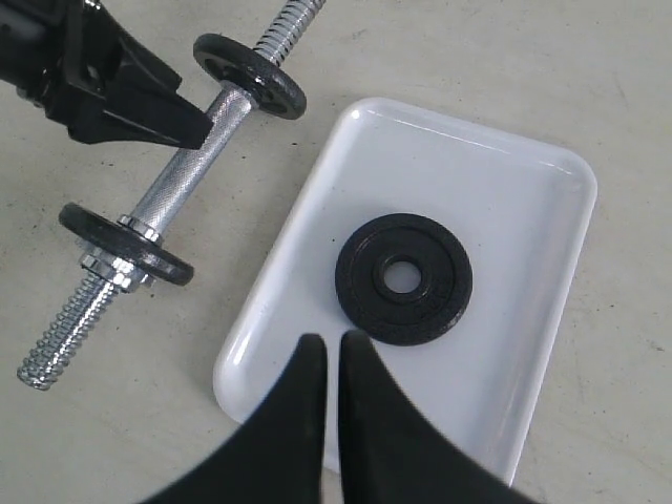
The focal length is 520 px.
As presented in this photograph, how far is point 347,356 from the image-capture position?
0.103 m

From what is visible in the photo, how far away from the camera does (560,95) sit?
0.415 meters

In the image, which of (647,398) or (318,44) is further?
(318,44)

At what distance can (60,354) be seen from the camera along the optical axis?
299mm

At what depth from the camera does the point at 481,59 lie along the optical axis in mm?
438

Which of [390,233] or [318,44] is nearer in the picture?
[390,233]

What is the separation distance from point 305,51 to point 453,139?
0.158 m

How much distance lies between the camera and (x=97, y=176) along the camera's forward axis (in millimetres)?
436

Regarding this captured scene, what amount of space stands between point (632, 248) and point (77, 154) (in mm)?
441

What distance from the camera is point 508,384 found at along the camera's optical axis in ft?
1.087

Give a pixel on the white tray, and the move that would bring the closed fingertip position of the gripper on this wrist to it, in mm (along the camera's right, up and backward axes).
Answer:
[473,179], offset (105, 71, -273)

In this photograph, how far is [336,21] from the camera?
47.4 cm

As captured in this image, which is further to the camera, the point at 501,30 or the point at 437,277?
the point at 501,30

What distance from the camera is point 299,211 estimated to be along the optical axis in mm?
393

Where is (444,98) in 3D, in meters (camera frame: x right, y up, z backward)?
(0.090, 0.109, -0.427)

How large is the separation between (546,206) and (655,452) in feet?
0.550

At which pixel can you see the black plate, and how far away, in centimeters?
[436,289], 35.0 centimeters

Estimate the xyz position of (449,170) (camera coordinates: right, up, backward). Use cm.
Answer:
(8.8, 4.6, -39.8)
